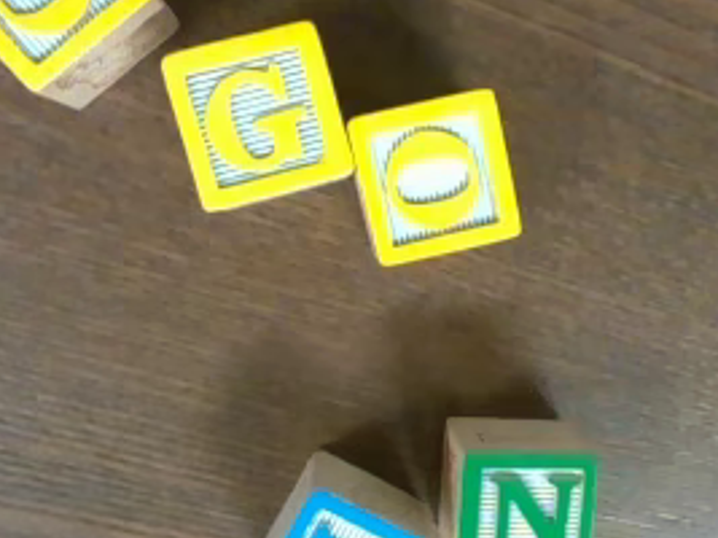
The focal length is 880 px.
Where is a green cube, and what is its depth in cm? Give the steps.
Position in the image: (517, 464)
Edges: (445, 501), (595, 501)
Size in pixels = 595 - 445 = 150 px
Physical size ≈ 3.3 cm
Distance = focal length · physical size / size in pixels = 880 · 3.3 / 150 = 19.4 cm
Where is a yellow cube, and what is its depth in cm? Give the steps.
Position in the image: (434, 181)
Edges: (418, 103), (450, 250)
Size in pixels = √((450 - 418)² + (250 - 103)²) = 150 px
Physical size ≈ 3.0 cm
Distance = focal length · physical size / size in pixels = 880 · 3.0 / 150 = 17.6 cm
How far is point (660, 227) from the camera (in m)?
0.215
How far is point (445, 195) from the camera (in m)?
0.176
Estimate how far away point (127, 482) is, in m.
0.207
